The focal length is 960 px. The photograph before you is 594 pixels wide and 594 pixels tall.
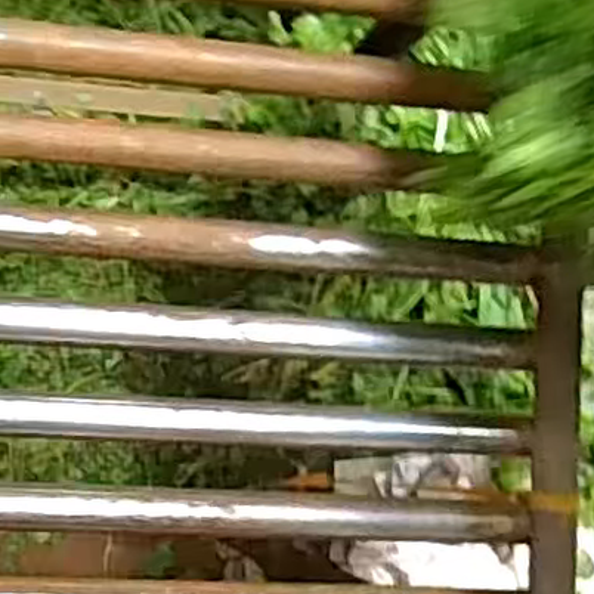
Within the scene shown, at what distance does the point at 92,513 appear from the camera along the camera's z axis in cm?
47.0

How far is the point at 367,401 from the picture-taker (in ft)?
3.04

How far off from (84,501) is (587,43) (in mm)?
301

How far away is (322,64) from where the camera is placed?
529 mm

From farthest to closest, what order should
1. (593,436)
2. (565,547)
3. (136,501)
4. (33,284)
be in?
1. (33,284)
2. (593,436)
3. (565,547)
4. (136,501)

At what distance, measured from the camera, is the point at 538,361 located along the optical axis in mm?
555

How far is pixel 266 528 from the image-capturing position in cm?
49.9

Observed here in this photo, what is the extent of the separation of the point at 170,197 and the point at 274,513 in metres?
0.78

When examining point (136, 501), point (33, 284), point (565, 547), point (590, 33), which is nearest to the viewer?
point (590, 33)

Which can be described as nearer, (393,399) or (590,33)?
(590,33)

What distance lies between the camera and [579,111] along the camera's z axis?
1.304 feet

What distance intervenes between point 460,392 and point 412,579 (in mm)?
188

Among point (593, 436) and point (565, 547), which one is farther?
point (593, 436)

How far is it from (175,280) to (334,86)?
716mm

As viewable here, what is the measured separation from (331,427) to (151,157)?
0.559 ft

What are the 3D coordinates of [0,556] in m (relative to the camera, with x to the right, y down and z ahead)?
(-0.388, 0.341, 1.207)

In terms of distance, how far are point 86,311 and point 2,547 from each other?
842 millimetres

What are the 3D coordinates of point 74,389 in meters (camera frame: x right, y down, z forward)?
(-0.282, 0.117, 1.196)

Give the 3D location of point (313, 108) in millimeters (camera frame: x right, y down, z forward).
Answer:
(13, -174, 929)

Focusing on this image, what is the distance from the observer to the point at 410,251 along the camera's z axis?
1.761ft

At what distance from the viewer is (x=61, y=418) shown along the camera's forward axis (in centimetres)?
47.9

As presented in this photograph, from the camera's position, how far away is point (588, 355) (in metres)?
0.92

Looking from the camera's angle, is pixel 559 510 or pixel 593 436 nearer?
pixel 559 510
